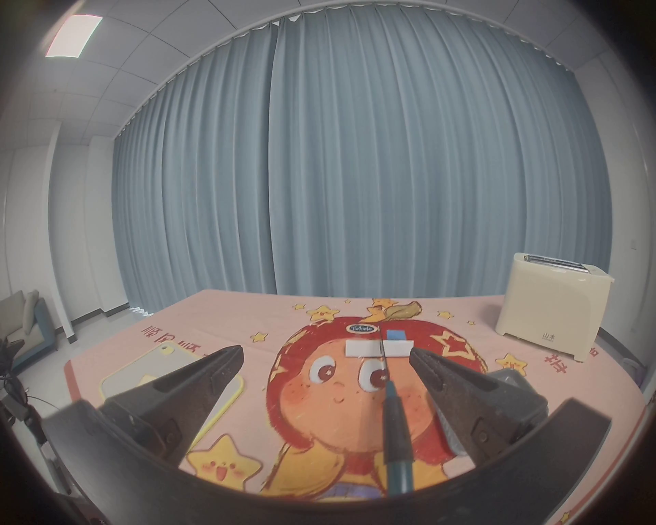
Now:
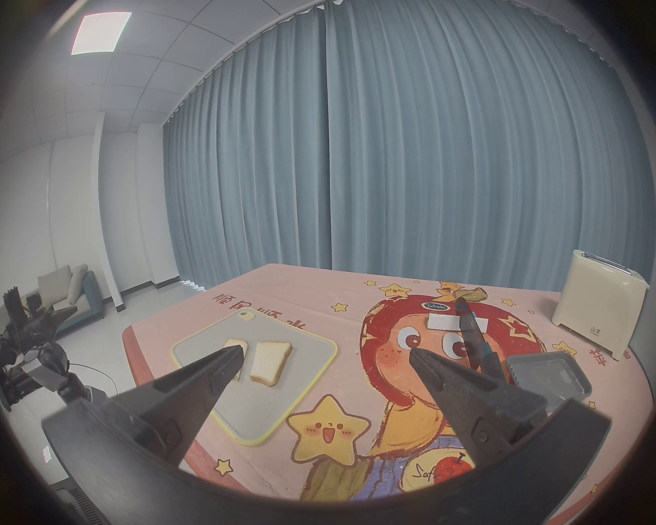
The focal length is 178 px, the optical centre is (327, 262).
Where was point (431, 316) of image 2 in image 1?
[349, 342]
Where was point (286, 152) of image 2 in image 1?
[228, 171]
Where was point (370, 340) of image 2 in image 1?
[280, 374]
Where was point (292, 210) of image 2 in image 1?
[234, 230]
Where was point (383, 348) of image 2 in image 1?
[292, 382]
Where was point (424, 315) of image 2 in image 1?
[346, 340]
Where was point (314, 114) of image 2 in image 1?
[256, 132]
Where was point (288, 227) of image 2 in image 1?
[231, 248]
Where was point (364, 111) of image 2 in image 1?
[304, 129]
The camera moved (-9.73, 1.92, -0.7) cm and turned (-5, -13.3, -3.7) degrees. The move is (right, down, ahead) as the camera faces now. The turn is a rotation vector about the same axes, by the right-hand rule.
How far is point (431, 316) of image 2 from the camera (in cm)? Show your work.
Same point in image 1: (349, 342)
Lens distortion: too large to triangulate
Depth ≈ 29.4 cm
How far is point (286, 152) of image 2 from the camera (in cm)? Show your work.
Same point in image 1: (228, 171)
Lens distortion: too large to triangulate
Depth ≈ 112.1 cm
